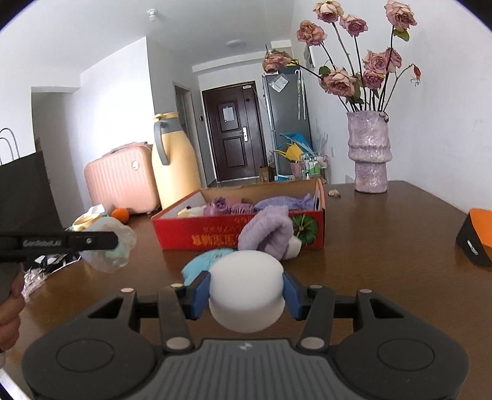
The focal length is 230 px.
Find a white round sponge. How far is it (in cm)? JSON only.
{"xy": [246, 289], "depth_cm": 11.7}
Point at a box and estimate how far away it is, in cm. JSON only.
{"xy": [215, 237], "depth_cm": 39.6}
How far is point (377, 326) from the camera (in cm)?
5.8
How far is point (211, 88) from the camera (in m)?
4.227
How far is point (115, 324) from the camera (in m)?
0.058
